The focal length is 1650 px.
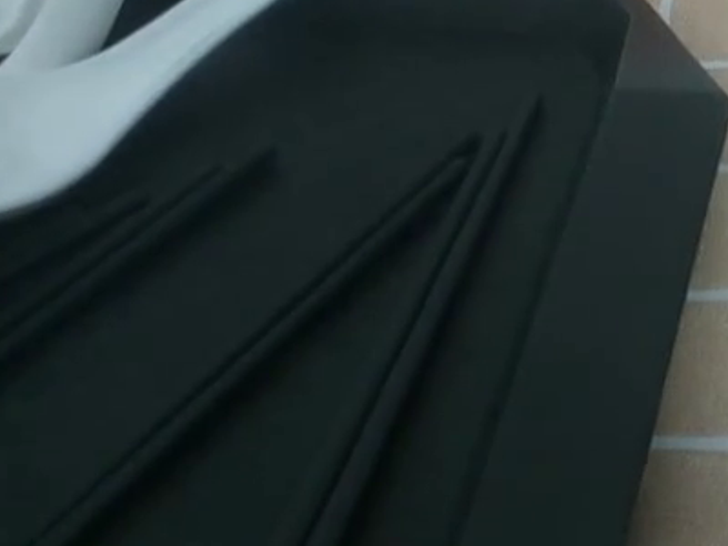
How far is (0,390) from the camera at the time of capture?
13.81 inches

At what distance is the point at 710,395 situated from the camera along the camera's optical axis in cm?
31.4

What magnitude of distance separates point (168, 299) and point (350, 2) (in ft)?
0.343

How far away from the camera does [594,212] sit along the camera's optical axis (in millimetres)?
323

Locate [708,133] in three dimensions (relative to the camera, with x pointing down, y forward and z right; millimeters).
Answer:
(-29, 332, 70)

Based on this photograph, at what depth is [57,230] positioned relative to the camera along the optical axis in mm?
383

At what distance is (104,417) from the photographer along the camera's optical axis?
1.111ft

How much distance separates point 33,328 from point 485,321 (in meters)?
0.094

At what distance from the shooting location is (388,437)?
0.317 metres

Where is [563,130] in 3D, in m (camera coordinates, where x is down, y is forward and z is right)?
(-0.033, 0.378, 0.046)

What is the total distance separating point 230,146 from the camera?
397mm

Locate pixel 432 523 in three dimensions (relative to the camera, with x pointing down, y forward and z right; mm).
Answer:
(46, 302, 12)

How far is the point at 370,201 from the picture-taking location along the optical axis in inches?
14.68

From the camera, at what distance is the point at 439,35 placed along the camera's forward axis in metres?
0.415
